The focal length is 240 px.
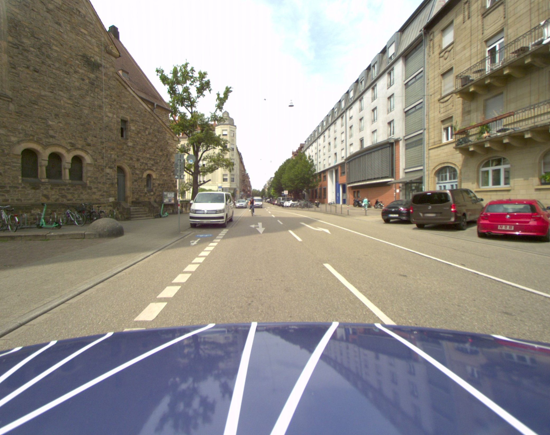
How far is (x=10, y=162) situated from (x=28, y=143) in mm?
1126

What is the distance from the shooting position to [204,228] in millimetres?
13185

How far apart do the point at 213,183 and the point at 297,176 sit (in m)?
19.7

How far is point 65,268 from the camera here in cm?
541

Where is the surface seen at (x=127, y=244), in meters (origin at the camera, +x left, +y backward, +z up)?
(5.44, -8.41, -0.97)

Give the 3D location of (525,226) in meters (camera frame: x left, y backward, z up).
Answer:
(-8.11, -8.63, -0.25)

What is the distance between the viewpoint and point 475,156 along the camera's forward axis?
16.5 m

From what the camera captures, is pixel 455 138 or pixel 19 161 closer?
pixel 19 161

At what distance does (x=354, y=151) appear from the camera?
3645cm

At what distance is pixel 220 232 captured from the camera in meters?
11.6

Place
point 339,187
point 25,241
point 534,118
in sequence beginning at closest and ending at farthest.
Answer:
point 25,241, point 534,118, point 339,187

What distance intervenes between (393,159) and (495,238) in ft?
61.9

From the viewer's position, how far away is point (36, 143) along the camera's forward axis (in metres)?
10.4

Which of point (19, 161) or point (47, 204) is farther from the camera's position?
point (47, 204)

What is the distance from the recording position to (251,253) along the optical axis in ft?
24.4

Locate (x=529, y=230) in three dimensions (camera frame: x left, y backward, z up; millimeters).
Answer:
(-8126, -8543, -363)

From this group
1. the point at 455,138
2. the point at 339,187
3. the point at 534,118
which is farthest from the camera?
the point at 339,187

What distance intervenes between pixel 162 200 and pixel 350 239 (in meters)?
15.7

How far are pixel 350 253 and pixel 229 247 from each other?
386cm

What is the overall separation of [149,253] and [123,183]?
1190 centimetres

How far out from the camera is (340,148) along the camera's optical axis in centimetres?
4216

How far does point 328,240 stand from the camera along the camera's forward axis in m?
9.85

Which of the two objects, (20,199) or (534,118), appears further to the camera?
(534,118)
